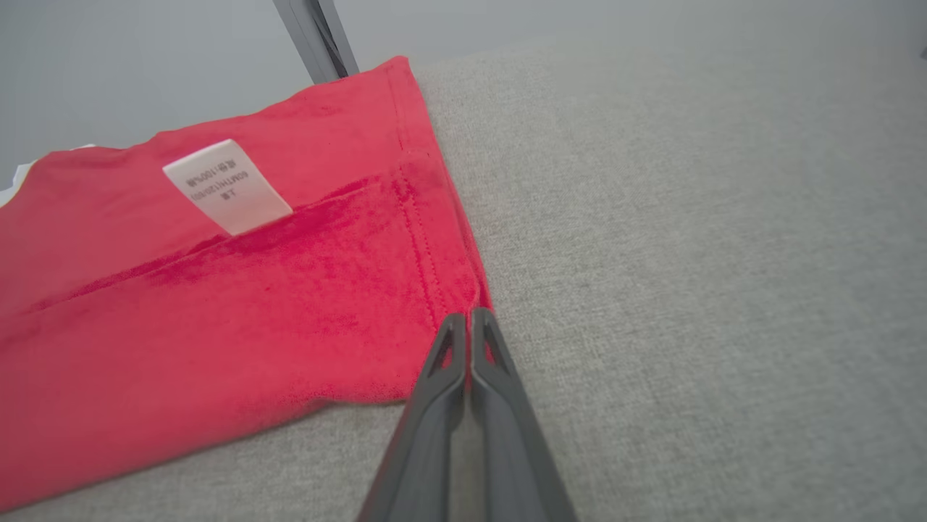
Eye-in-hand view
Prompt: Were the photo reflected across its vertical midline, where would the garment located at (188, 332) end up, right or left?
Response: Right

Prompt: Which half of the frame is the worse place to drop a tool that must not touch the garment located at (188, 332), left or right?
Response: Left

